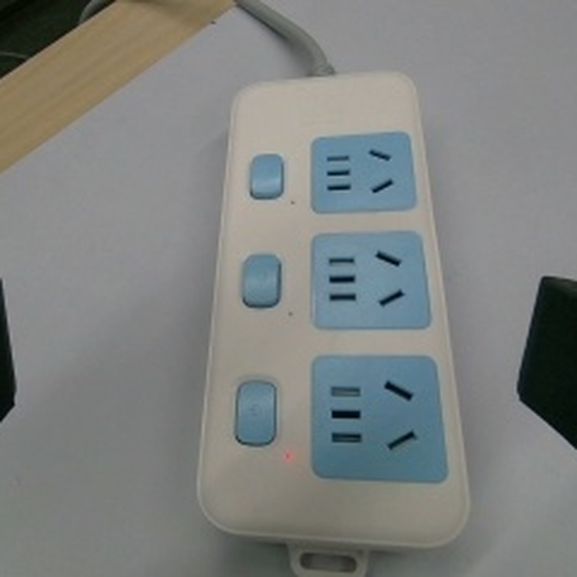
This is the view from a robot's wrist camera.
Check the length of the small blue switch at 256,397. -> Approximately 2 cm.
Estimate, in the real 3D scene, the distance from the power strip at 332,457 to the small blue switch at 256,397. -> Approximately 3 cm.
Let me know whether the small blue switch at 256,397 exceeds 3 cm in width. -> No.
Find the depth of the power strip at 332,457. -> Approximately 14 cm.
Estimate the distance from the camera to the small blue switch at 256,397. -> Approximately 15 cm.
